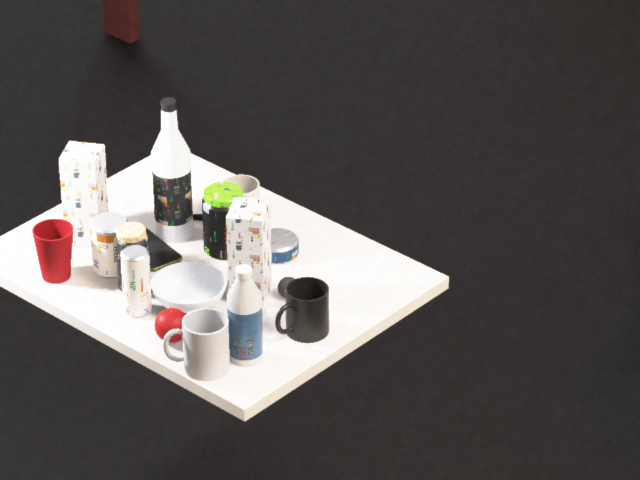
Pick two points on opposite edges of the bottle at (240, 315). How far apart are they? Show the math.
Real span ≈ 6.2 cm
Opposite edges: (227, 316), (261, 314)
Span in pixels = √((261 - 227)² + (316 - 314)²) = 34 px
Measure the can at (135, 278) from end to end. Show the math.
Real span ≈ 13.9 cm
Opposite edges: (134, 245), (138, 316)
Span in pixels = √((138 - 134)² + (316 - 245)²) = 71 px
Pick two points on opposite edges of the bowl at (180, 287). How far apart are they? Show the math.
Real span ≈ 14.0 cm
Opposite edges: (151, 287), (225, 287)
Span in pixels = 225 - 151 = 74 px
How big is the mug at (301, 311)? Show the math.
Real span ≈ 12.2 cm
Opposite edges: (301, 277), (301, 342)
Span in pixels = 342 - 277 = 65 px
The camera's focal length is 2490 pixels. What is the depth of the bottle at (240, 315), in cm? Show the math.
Distance = focal length · real span / span in pixels = 2490 · 6.2 / 34 = 454.1 cm
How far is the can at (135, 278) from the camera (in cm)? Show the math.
Distance = focal length · real span / span in pixels = 2490 · 13.9 / 71 = 487.5 cm
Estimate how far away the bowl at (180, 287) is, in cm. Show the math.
Distance = focal length · real span / span in pixels = 2490 · 14.0 / 74 = 471.1 cm
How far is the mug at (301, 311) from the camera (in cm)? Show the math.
Distance = focal length · real span / span in pixels = 2490 · 12.2 / 65 = 467.4 cm
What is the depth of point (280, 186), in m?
6.435
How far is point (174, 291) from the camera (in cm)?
476.1
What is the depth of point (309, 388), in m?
5.695
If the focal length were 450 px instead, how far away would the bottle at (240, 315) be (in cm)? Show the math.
Distance = focal length · real span / span in pixels = 450 · 6.2 / 34 = 82.1 cm
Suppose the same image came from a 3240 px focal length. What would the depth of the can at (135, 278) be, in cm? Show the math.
Distance = focal length · real span / span in pixels = 3240 · 13.9 / 71 = 634.3 cm
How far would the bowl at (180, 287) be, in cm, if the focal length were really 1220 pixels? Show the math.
Distance = focal length · real span / span in pixels = 1220 · 14.0 / 74 = 230.8 cm
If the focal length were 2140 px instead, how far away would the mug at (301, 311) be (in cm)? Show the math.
Distance = focal length · real span / span in pixels = 2140 · 12.2 / 65 = 401.7 cm
